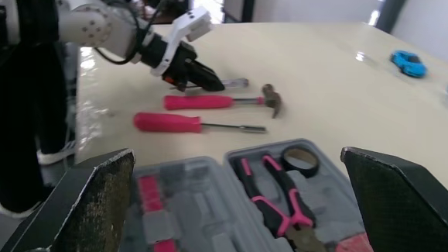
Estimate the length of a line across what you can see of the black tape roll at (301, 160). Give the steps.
Actual size: about 4.3 cm
Endpoints: (281, 153), (318, 167)
Size in pixels = sqrt((318 - 281)^2 + (167 - 153)^2) = 40 px
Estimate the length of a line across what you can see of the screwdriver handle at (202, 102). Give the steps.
Actual size: about 10.0 cm
Endpoints: (164, 102), (233, 102)
Size in pixels = 233 - 164 = 69 px
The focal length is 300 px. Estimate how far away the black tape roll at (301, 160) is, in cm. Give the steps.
Depth = focal length * actual size / size in pixels = 300 * 4.3 / 40 = 32.2 cm
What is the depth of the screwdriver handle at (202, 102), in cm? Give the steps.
Depth = focal length * actual size / size in pixels = 300 * 10.0 / 69 = 43.5 cm
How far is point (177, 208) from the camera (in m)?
0.280
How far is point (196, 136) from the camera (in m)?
0.389
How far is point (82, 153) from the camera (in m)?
0.350
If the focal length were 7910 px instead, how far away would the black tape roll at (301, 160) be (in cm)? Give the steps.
Depth = focal length * actual size / size in pixels = 7910 * 4.3 / 40 = 850.3 cm
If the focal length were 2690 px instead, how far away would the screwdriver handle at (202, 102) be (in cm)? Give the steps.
Depth = focal length * actual size / size in pixels = 2690 * 10.0 / 69 = 389.9 cm
